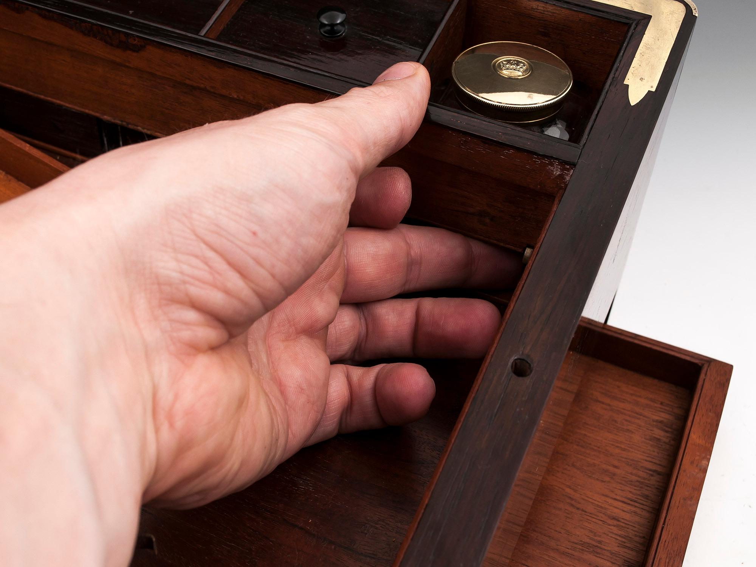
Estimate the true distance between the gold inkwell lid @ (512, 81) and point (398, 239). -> about 65 mm
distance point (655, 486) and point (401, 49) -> about 175 mm
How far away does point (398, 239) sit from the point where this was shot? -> about 353 mm
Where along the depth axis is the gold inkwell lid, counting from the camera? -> about 349 mm
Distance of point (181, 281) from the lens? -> about 267 mm
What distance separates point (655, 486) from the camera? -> about 346 mm
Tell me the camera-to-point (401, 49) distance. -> about 377 mm
